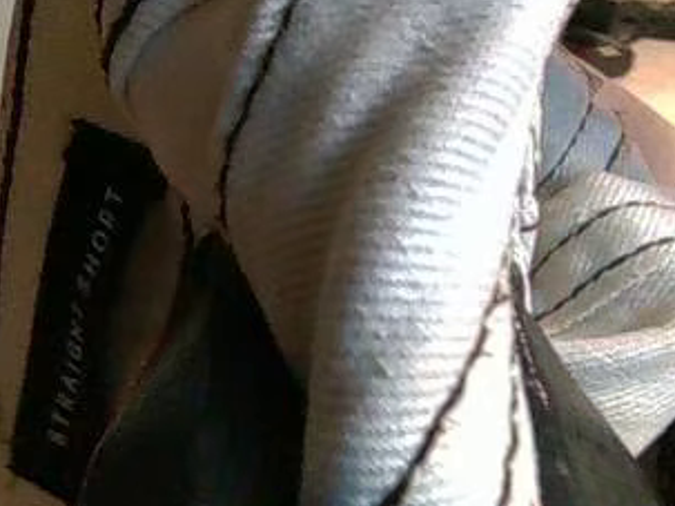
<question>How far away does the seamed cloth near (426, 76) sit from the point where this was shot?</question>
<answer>5.8 centimeters or so.</answer>
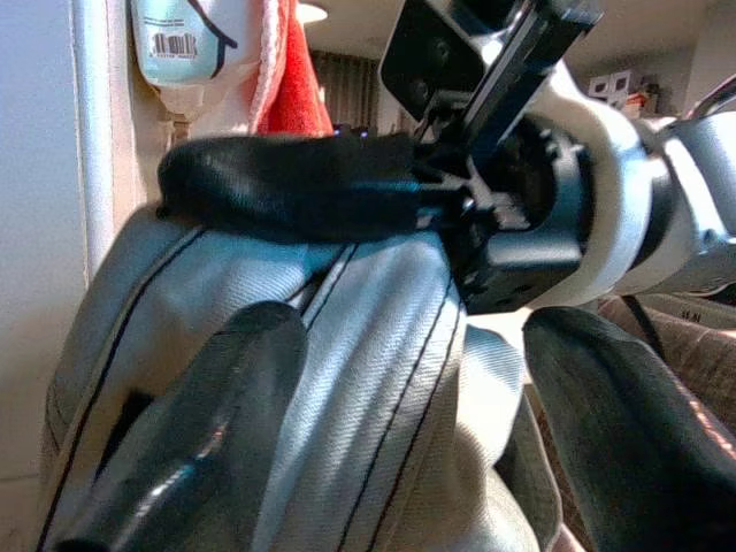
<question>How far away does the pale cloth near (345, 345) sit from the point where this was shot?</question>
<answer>10.4 centimeters or so.</answer>
